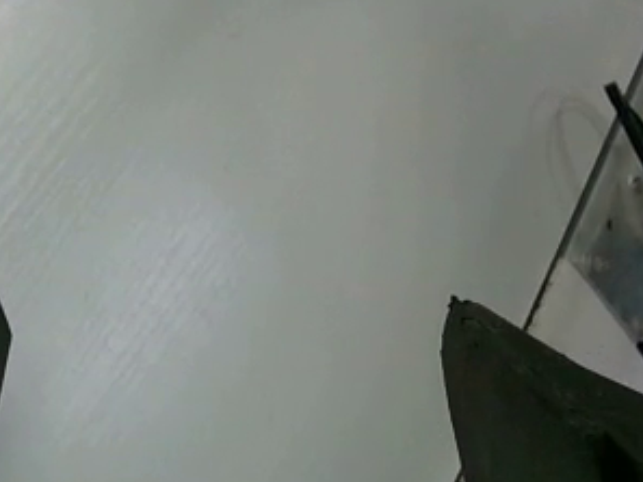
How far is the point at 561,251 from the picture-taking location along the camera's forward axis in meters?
0.504

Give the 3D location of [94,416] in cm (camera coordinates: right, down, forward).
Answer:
(-8.4, 6.5, 31.1)

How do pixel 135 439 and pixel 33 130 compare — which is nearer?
pixel 33 130

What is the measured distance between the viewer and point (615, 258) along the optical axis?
528 mm

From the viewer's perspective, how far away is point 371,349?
1.318 feet

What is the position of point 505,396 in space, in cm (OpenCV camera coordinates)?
(2.4, 2.1, 11.5)

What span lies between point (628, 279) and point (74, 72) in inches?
14.56

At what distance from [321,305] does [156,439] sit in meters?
0.098

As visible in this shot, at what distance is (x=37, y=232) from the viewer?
0.984 feet

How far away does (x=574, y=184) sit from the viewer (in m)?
0.516

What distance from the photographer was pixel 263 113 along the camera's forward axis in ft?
1.211

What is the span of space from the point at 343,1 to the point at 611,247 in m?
0.236

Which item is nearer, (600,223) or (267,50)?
(267,50)

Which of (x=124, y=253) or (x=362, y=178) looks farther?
(x=362, y=178)

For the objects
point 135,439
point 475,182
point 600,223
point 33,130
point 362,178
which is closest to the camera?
point 33,130

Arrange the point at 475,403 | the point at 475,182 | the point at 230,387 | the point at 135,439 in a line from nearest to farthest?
the point at 475,403, the point at 135,439, the point at 230,387, the point at 475,182

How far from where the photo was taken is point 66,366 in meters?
0.304

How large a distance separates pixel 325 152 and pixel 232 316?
9.0cm

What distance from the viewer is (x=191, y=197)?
0.342 m

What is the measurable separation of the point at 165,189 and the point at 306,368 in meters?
0.103

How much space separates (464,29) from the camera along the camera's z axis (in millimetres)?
459

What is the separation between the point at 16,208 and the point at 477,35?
0.911 ft

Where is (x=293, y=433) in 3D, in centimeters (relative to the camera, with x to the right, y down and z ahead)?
(-1.3, 8.3, 37.0)
